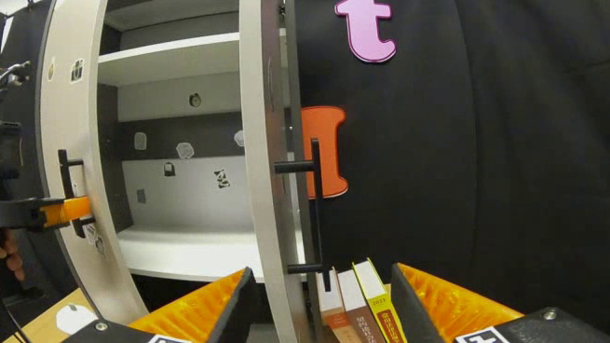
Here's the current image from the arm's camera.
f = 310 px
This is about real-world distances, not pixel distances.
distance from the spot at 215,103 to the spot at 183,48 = 233 millimetres
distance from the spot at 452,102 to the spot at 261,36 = 735 millimetres
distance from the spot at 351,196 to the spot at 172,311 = 669 millimetres
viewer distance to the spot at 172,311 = 103 millimetres
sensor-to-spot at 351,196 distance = 750 millimetres
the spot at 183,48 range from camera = 372 millimetres
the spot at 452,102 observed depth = 731 millimetres
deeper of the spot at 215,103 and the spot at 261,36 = The spot at 215,103
